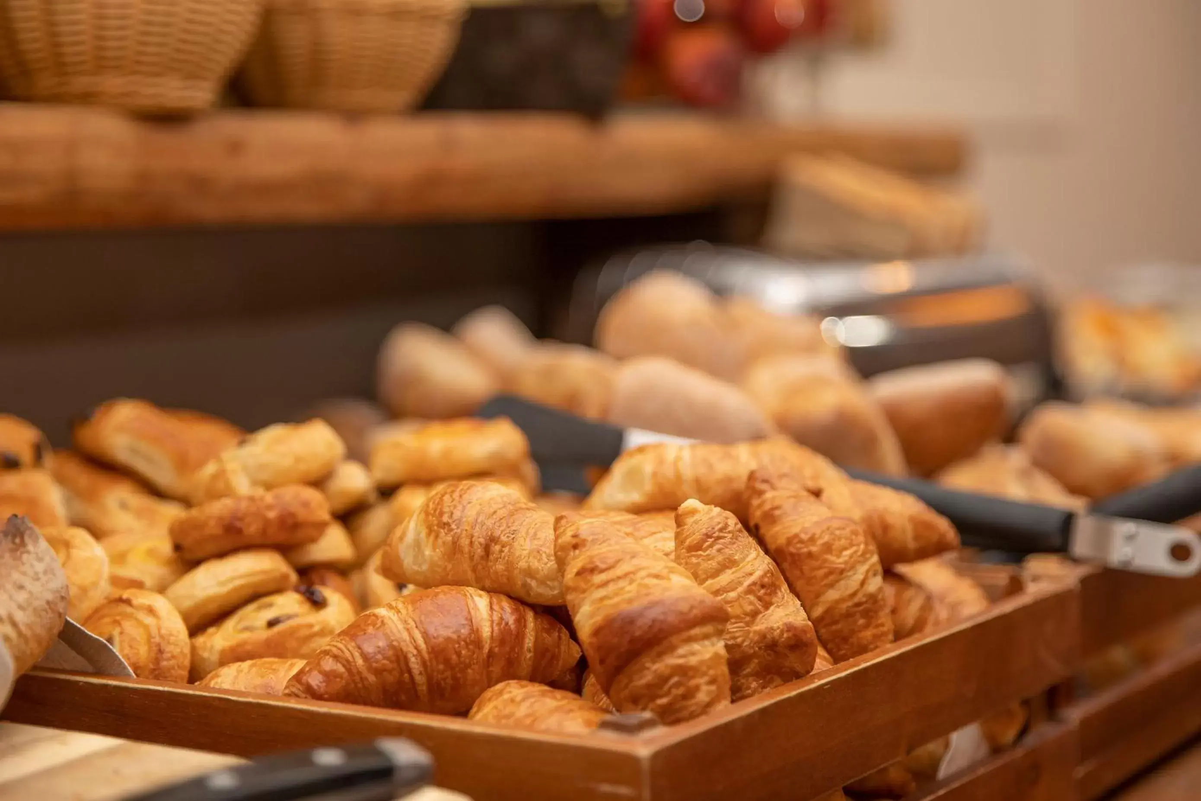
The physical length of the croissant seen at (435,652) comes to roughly 0.12 metres.
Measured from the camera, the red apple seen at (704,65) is 1.71 metres away.
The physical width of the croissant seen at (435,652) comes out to 0.05 metres.
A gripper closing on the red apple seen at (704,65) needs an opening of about 0.07 metres.
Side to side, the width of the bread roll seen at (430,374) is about 0.08 metres.
